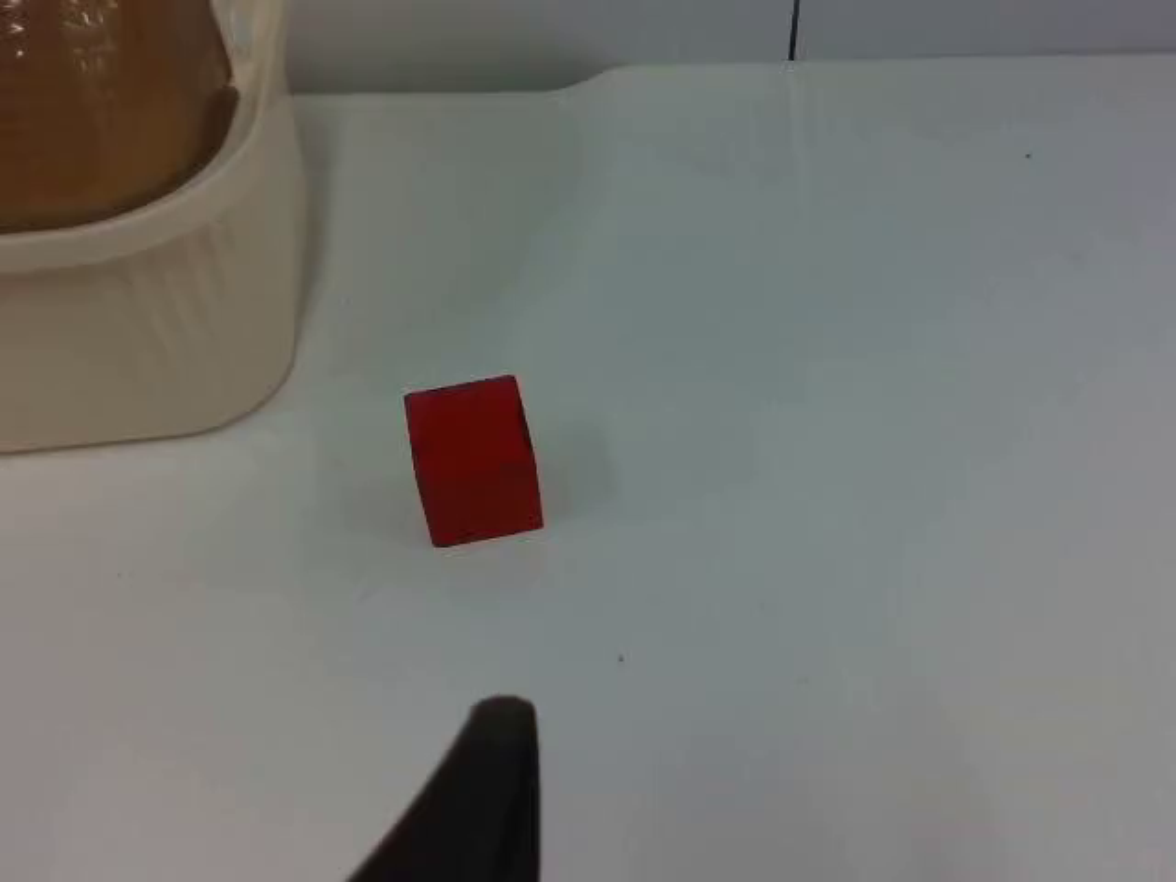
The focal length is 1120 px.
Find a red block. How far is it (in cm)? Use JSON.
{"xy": [473, 460], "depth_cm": 44.9}
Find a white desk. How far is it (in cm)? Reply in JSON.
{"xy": [866, 460], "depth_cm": 50.5}
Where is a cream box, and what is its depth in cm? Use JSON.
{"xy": [158, 313], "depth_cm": 47.4}
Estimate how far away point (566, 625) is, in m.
0.45
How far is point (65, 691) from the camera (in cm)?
44.3
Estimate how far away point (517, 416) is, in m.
0.46
